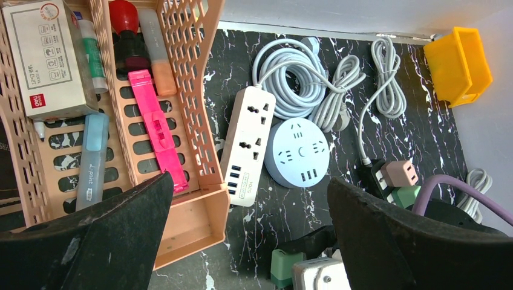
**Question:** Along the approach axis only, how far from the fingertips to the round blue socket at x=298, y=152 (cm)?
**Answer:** Roughly 16.5 centimetres ahead of the tips.

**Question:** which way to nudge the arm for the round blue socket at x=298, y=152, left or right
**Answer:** Going by the photo, right.

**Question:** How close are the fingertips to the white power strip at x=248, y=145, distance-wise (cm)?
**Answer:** Around 20.2 centimetres to the white power strip at x=248, y=145.

